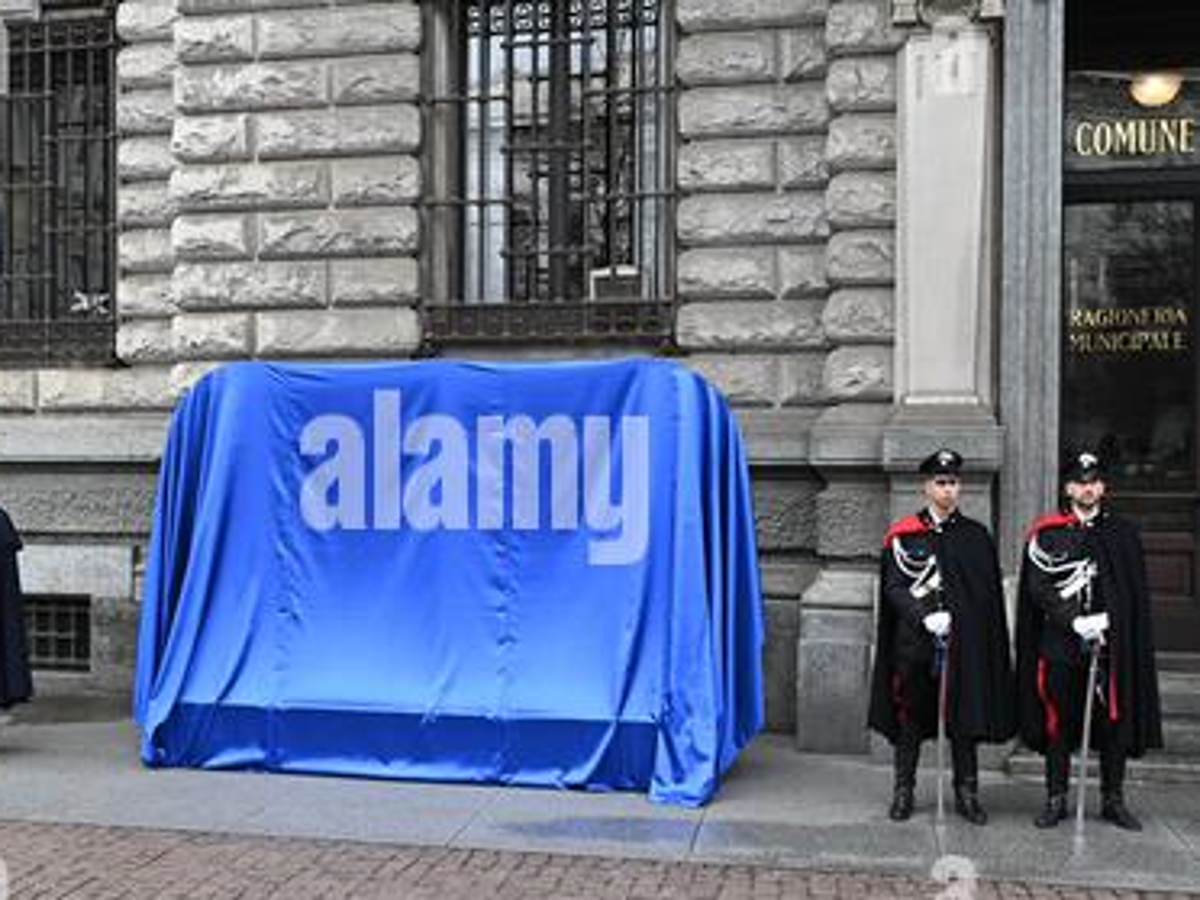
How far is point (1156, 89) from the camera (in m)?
10.93
